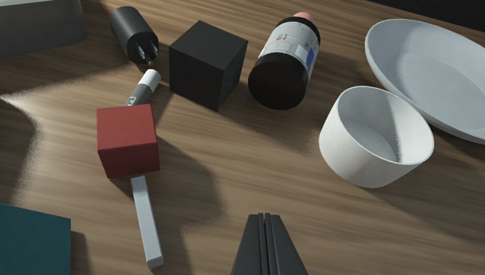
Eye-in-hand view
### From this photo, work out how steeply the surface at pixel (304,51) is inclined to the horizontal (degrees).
Approximately 27°.

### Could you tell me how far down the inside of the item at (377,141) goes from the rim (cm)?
Approximately 4.2 cm.

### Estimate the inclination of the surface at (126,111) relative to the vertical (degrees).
Approximately 90°.

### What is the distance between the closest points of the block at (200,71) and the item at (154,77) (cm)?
Approximately 1.1 cm.

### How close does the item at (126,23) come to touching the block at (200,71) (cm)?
Approximately 2.3 cm.

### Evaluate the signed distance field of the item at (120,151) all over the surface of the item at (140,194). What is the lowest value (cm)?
Approximately 1.1 cm.

